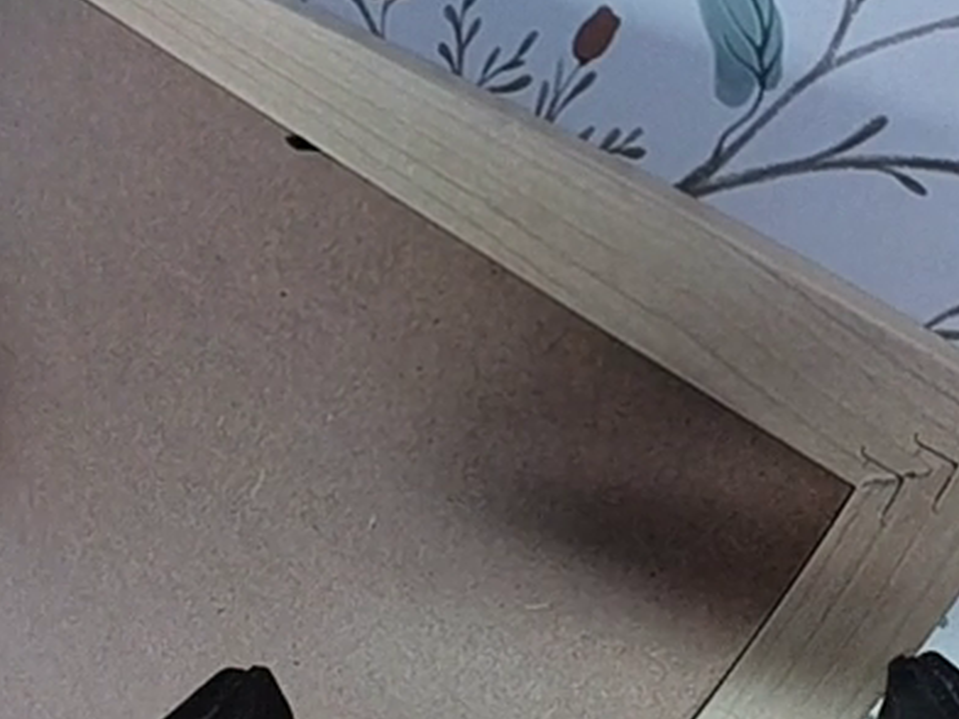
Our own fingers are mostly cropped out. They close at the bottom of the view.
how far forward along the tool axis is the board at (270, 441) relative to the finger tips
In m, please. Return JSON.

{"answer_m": 0.064}

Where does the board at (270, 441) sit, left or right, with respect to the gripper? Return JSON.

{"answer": "left"}

